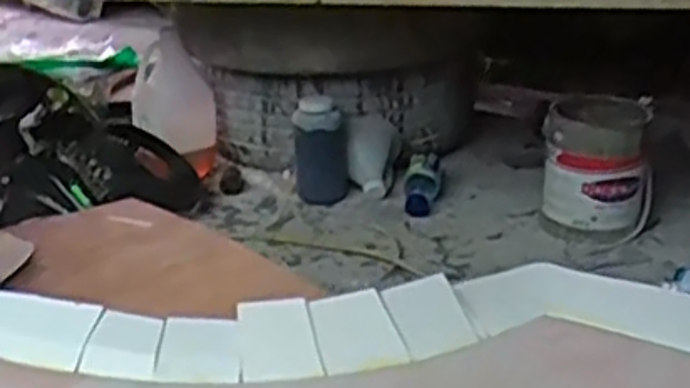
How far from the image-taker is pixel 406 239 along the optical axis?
1.644 metres

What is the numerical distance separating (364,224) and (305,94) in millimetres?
311

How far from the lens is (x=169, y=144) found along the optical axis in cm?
187.0

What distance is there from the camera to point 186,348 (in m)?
0.554

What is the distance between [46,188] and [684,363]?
1289 mm

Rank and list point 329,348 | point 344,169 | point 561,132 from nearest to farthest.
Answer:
1. point 329,348
2. point 561,132
3. point 344,169

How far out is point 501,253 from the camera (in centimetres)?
158.1

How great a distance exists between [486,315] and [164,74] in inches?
55.32

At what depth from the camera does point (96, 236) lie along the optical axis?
1070mm

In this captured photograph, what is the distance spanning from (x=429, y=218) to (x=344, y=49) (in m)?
0.346

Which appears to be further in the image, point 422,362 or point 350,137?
point 350,137

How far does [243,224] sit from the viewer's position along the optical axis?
1723 mm

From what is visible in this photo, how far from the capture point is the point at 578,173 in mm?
1582

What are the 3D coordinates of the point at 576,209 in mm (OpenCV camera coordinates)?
(382, 26, 1600)

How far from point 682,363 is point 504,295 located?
11.3 centimetres

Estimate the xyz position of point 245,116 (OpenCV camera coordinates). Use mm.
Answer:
(-201, -157, 1933)

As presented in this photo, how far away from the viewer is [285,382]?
0.541 m

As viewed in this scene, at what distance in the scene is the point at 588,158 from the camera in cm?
159.2

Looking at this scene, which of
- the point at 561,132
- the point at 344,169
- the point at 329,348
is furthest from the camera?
the point at 344,169

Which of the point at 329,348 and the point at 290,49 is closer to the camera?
the point at 329,348

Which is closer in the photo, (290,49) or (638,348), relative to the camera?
(638,348)

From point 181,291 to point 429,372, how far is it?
436mm

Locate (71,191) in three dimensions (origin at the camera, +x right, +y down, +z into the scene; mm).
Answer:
(-463, -4, 1615)
